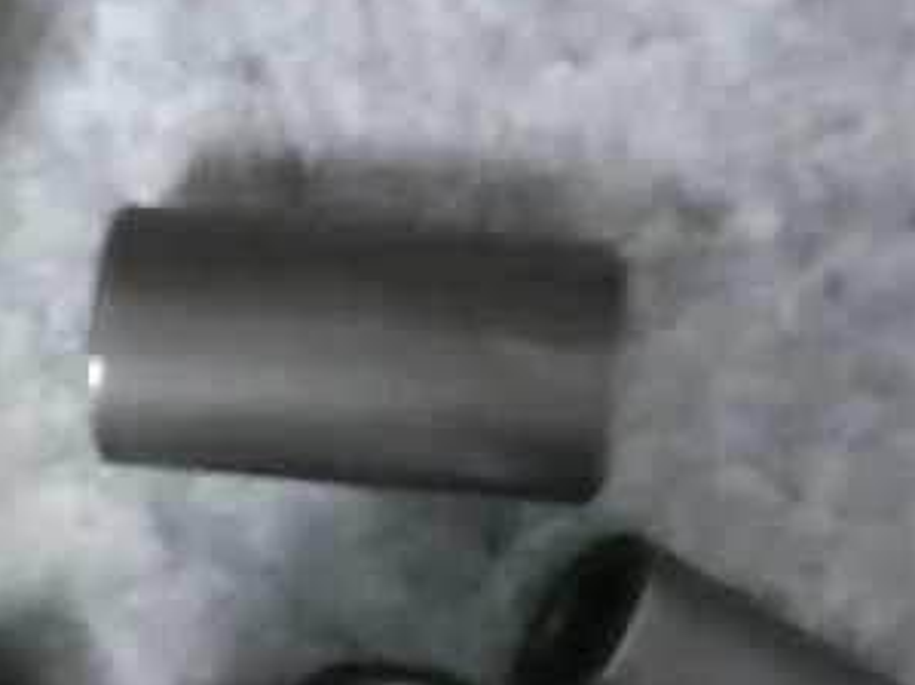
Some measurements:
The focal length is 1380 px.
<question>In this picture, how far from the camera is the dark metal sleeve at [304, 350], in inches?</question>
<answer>Roughly 3.5 inches.</answer>
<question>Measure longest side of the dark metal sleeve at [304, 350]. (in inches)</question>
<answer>Roughly 1.3 inches.</answer>
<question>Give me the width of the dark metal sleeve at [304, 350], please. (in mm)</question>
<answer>Roughly 17 millimetres.</answer>
